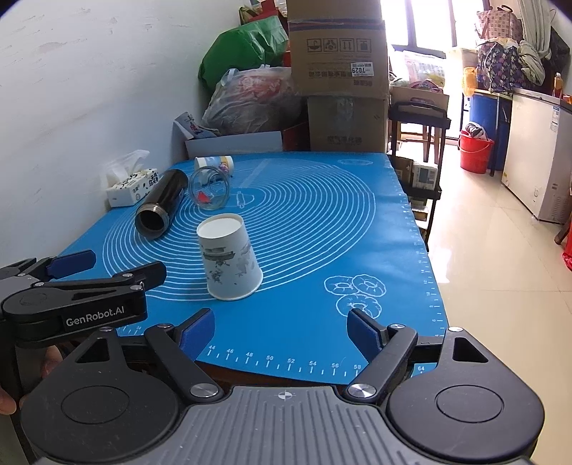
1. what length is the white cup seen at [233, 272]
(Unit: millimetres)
96
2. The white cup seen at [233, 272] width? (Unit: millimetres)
55
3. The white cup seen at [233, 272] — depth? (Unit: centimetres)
27.5
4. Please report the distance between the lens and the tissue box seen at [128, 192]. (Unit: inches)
21.5
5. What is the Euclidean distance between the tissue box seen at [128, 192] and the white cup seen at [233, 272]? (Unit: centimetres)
44.9
